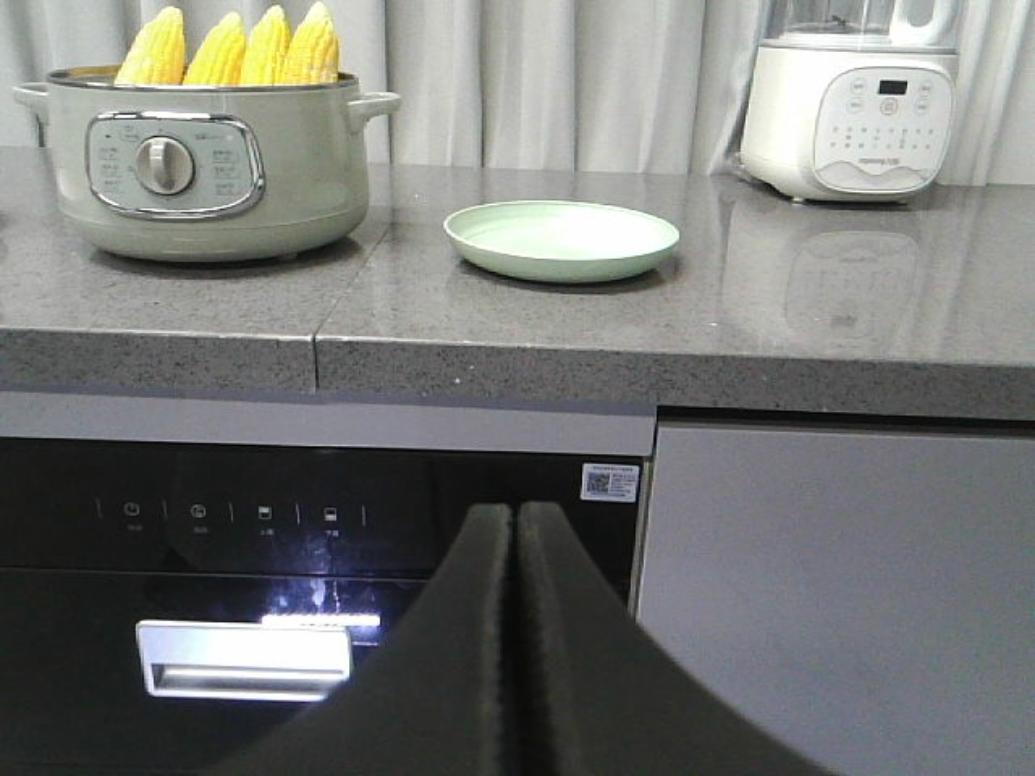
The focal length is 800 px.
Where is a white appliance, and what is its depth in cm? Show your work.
Location: (853, 96)
Opposite edges: (749, 100), (951, 100)
Size in pixels = 951 - 749 = 202 px
Physical size ~ 21.8 cm
Distance = focal length * physical size / size in pixels = 800 * 21.8 / 202 = 86.3 cm
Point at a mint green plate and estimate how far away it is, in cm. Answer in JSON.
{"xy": [561, 240], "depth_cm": 72.1}
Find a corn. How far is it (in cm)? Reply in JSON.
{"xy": [236, 50], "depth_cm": 72.9}
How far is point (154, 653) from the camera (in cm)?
64.0
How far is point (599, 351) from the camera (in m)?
0.514
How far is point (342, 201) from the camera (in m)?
0.656
